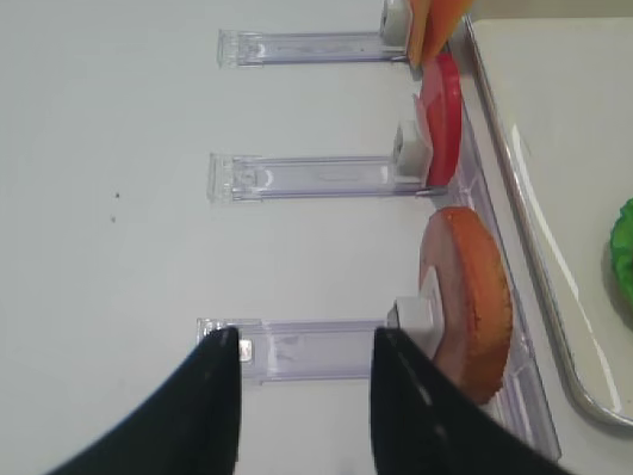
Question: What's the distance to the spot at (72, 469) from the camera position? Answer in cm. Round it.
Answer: About 7 cm.

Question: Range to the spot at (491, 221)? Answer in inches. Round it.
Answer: Around 15 in.

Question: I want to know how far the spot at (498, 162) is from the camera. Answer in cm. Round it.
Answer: Around 41 cm.

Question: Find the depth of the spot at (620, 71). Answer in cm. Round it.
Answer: Looks like 46 cm.

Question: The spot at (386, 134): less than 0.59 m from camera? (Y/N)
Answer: Y

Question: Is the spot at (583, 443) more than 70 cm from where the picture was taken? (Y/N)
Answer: N

